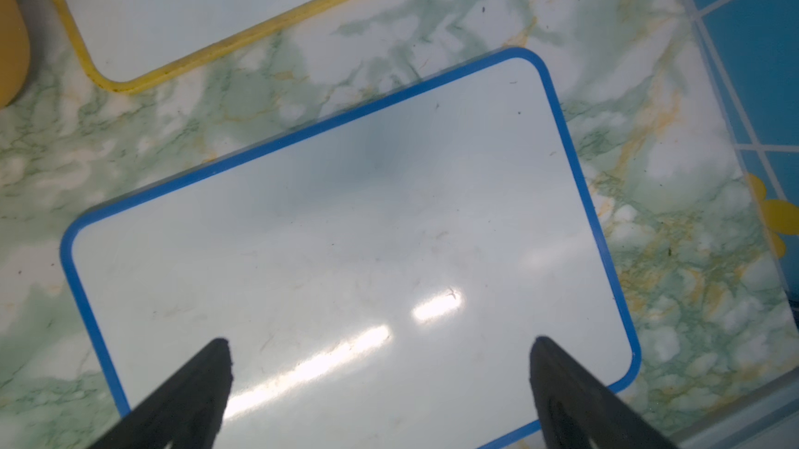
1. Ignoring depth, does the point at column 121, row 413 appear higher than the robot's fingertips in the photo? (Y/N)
N
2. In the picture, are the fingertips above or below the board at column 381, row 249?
below
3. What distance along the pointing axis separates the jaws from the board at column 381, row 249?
around 9.0 centimeters
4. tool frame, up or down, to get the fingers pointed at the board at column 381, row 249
down
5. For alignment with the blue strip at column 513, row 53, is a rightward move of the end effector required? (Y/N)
Y
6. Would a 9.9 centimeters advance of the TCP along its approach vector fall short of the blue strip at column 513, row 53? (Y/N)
Y
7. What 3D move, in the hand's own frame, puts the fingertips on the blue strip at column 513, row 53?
9.1 centimeters to the right, then 6.7 centimeters up, then 14.8 centimeters forward
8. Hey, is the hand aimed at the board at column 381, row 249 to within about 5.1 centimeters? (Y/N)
Y
